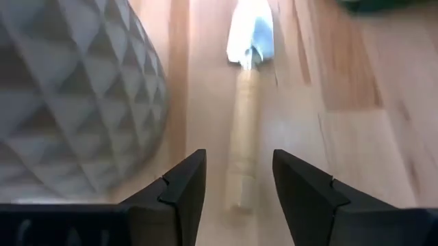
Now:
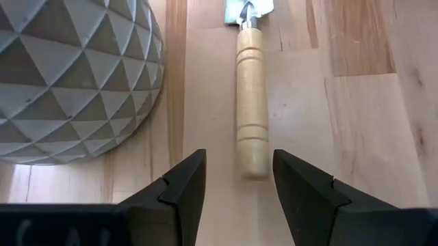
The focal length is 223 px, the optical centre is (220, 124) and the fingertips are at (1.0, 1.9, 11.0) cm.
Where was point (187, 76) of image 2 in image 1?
[189, 109]
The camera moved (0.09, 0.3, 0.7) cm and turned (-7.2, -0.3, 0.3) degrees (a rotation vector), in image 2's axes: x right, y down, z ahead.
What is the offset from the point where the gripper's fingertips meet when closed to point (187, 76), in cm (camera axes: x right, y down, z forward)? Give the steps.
Same point in image 1: (189, 109)
Lens distortion: small
Corrected for the turn = (189, 109) rotated by (7.2, 0.3, -0.3) degrees = (190, 81)
Parallax in y = 81 - 76 = 5 px, too small to triangulate
Depth ≈ 15.0 cm
Right of the camera = (x - centre x) * depth / focal length = (187 - 220) * 15.0 / 223 = -2.2 cm
Down from the camera = (y - centre y) * depth / focal length = (76 - 124) * 15.0 / 223 = -3.2 cm
From the fingertips = (right, down, depth) - fingertips = (-2.2, -3.2, 15.0) - (1.0, 1.9, 11.0) = (-3.2, -5.1, 4.0) cm
Would the fingertips close on that exact spot? no
